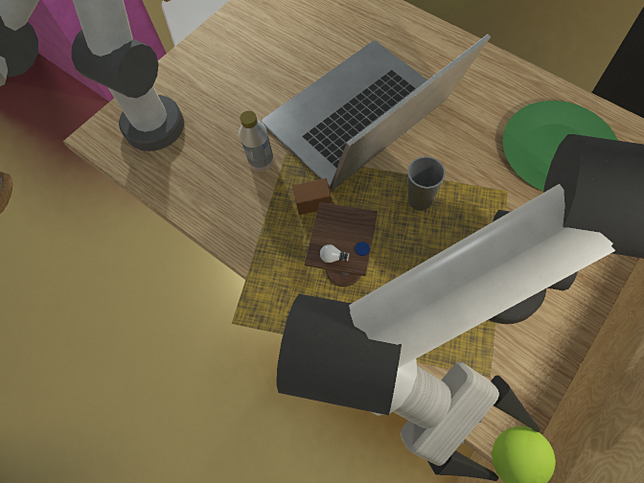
Operator: Give the depth of the laptop at (x=356, y=105) relative to the camera. Report lengths in millimeters. Leave out the unit.
Robot: 1075
Operator: So how far away from us is the cup at (x=425, y=176) in this picture? Report lengths in millimeters. Leave out the unit.
Robot: 950
Operator: Does the bottle at (x=255, y=142) fall at a range of less than 2000mm from the camera? (Y/N)
Robot: Y.
Operator: Pixel (x=340, y=114) is how far from the laptop at (x=356, y=105)? Report lengths in millimeters. Leave out the unit.
Robot: 42
Operator: From the camera's point of view, is the block at (x=311, y=195) or pixel (x=384, y=403) farther away?
Robot: block at (x=311, y=195)
Operator: Depth to pixel (x=468, y=408), please. Report lengths in millimeters. Leave out the unit.
Robot: 570
Operator: Depth estimate for pixel (x=340, y=114), please. Report lengths in millimeters. Leave out the unit.
Robot: 1068
